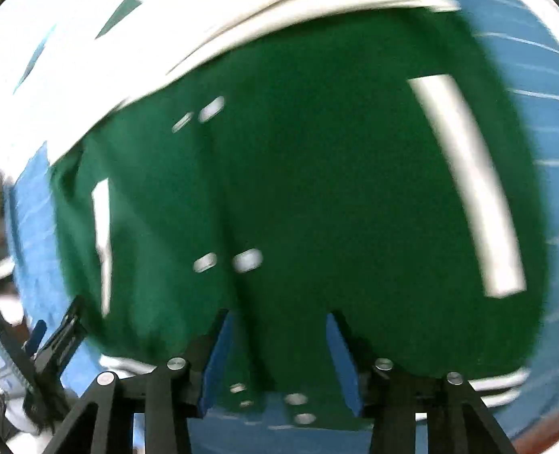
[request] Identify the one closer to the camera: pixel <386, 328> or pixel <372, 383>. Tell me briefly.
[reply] Pixel <372, 383>, by the look of it.
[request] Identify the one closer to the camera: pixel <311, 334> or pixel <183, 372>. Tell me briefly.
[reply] Pixel <183, 372>, by the look of it.
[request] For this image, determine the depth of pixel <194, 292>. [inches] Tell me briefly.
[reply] Looks like 4.7 inches.
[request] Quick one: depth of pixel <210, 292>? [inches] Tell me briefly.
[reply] 4.6 inches.
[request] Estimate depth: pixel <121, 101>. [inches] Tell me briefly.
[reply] 4.5 inches from the camera.
